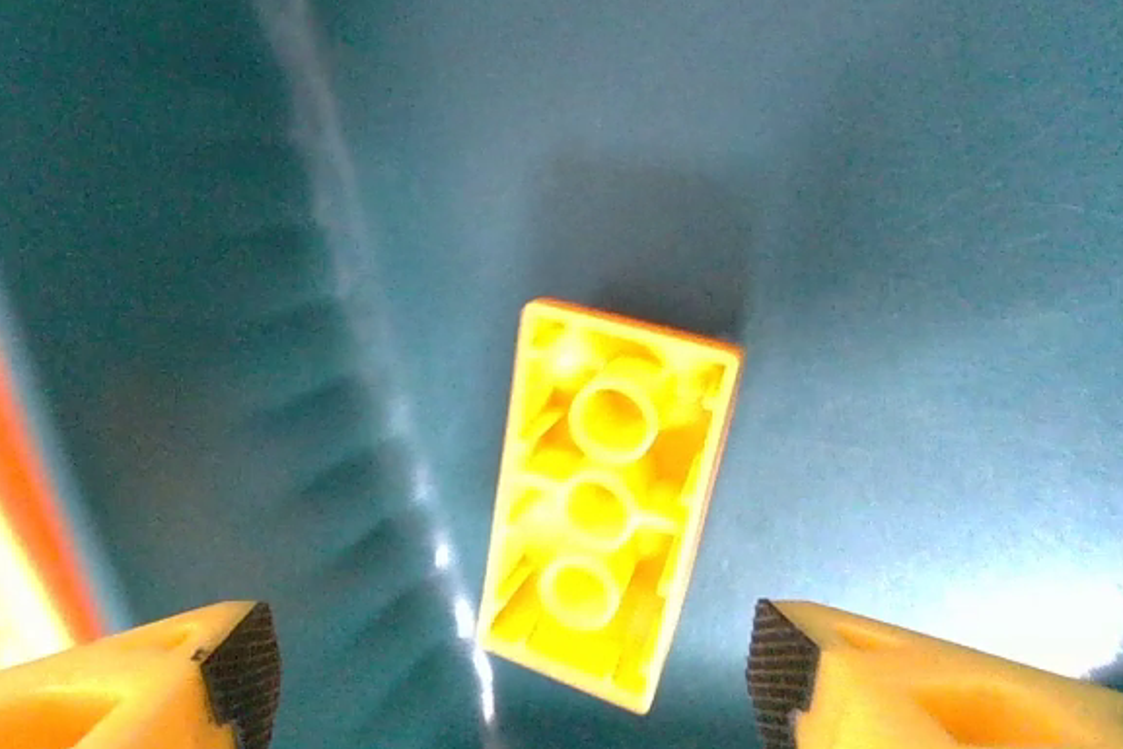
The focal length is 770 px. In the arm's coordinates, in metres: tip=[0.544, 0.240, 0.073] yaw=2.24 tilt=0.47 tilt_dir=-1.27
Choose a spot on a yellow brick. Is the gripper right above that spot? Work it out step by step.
Yellow brick: at (614, 499)
Where the gripper would land: (600, 522)
Error right in the image: about 0.001 m
Error up in the image: about 0.003 m
Image right, in the arm's axes = (cos(yaw), sin(yaw)) = (cos(2.24), sin(2.24)) = (-0.620, 0.784)
Image up, in the arm's axes = (-sin(yaw), cos(yaw)) = (-0.784, -0.620)
Move = error right * image right + error up * image up = 0.001 * (-0.620, 0.784) + 0.003 * (-0.784, -0.620) = (-0.003, -0.001) m
Target = tip + move = (0.544, 0.240) + (-0.003, -0.001) = (0.541, 0.239) m
Length of the move = sqrt((-0.003)^2 + (-0.001)^2) = 0.003 m
Lined up (within 0.02 m)? 0.003 < 0.02, so yes
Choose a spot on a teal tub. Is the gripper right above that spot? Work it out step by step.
Teal tub: at (979, 109)
Where the gripper would land: (600, 522)
Error right in the image: about 0.045 m
Error up in the image: about 0.062 m
Image right, in the arm's axes = (cos(yaw), sin(yaw)) = (cos(2.24), sin(2.24)) = (-0.620, 0.784)
Image up, in the arm's axes = (-sin(yaw), cos(yaw)) = (-0.784, -0.620)
Move = error right * image right + error up * image up = 0.045 * (-0.620, 0.784) + 0.062 * (-0.784, -0.620) = (-0.077, -0.003) m
Target = tip + move = (0.544, 0.240) + (-0.077, -0.003) = (0.467, 0.237) m
Length of the move = sqrt((-0.077)^2 + (-0.003)^2) = 0.077 m
Lined up (within 0.02 m)? 0.077 >= 0.02, so no
